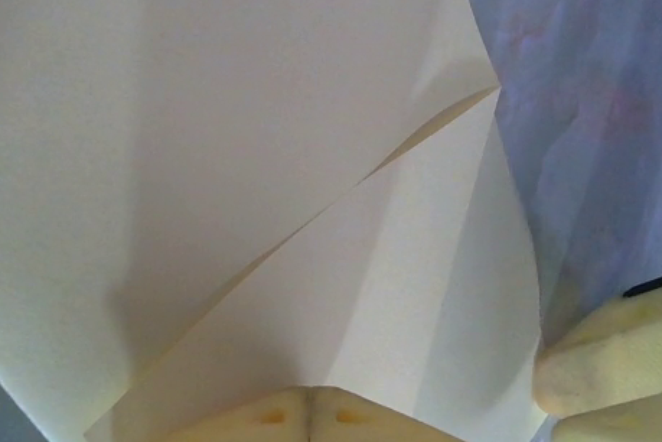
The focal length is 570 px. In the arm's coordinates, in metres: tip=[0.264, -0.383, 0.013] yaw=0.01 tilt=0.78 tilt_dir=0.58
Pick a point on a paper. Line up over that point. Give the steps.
Paper: pixel (121, 68)
Where the gripper would land: (306, 380)
Error right in the picture ≈ -0.032 m
Error up in the picture ≈ 0.049 m
Picture right, in the arm's axes = (cos(yaw), sin(yaw)) = (cos(0.01), sin(0.01)) = (1.000, 0.010)
Picture up, in the arm's axes = (-sin(yaw), cos(yaw)) = (-0.010, 1.000)
Move = error right * picture right + error up * picture up = -0.032 * (1.000, 0.010) + 0.049 * (-0.010, 1.000) = (-0.032, 0.049) m
Goal = tip + move = (0.264, -0.383) + (-0.032, 0.049) = (0.232, -0.334) m
Distance to move = sqrt((-0.032)^2 + 0.049^2) = 0.059 m
Lined up already (within 0.02 m)? 0.059 >= 0.02, so no
